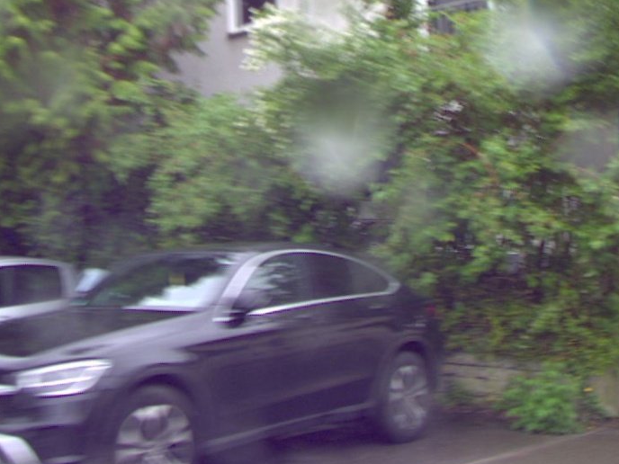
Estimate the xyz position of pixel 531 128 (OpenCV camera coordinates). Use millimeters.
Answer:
(2033, -937, 8870)

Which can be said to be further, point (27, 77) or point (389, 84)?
point (27, 77)

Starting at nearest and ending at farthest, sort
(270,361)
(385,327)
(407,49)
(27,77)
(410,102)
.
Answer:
(270,361), (385,327), (407,49), (410,102), (27,77)

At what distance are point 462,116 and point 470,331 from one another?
1981mm

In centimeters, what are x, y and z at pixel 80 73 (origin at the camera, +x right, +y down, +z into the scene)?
(-259, -174, 985)

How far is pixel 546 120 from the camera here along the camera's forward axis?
8393mm

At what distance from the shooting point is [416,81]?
341 inches

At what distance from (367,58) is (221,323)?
4497 mm

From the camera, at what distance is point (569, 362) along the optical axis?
317 inches

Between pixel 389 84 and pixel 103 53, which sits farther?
pixel 103 53

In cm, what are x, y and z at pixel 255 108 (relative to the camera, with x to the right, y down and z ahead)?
(-61, -128, 968)

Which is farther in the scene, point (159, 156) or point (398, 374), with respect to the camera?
point (159, 156)

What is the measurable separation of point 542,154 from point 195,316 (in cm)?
397

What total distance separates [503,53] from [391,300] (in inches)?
110

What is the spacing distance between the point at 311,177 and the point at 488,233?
228 cm

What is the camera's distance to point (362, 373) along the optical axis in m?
6.89

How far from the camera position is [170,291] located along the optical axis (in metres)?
7.41

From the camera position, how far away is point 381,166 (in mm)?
9451

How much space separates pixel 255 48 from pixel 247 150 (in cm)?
111

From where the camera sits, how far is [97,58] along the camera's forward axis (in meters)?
11.0

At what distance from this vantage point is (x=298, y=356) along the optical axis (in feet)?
20.3

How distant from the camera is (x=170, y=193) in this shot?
9.72m

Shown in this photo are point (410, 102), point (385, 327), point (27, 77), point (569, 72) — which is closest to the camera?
point (385, 327)
